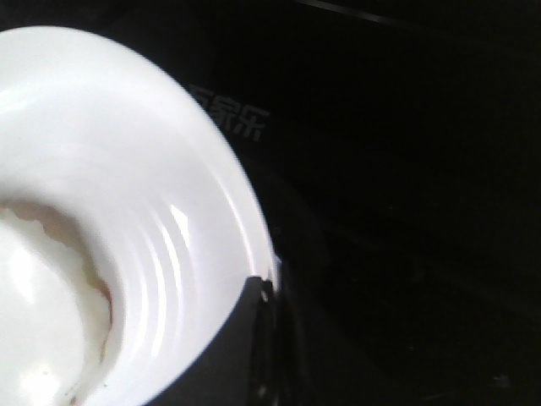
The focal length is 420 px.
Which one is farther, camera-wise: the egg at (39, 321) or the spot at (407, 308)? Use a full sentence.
Given the egg at (39, 321) and the spot at (407, 308), the farther one from the lens is the spot at (407, 308).
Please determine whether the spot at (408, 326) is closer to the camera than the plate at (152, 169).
no
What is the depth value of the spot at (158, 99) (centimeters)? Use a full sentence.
The estimated depth of the spot at (158, 99) from the camera is 13.6 cm.
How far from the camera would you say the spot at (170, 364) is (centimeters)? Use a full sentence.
The depth of the spot at (170, 364) is 13.7 cm.
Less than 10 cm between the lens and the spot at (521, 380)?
no
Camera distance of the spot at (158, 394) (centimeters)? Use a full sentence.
From the lens, the spot at (158, 394) is about 13.6 cm away.
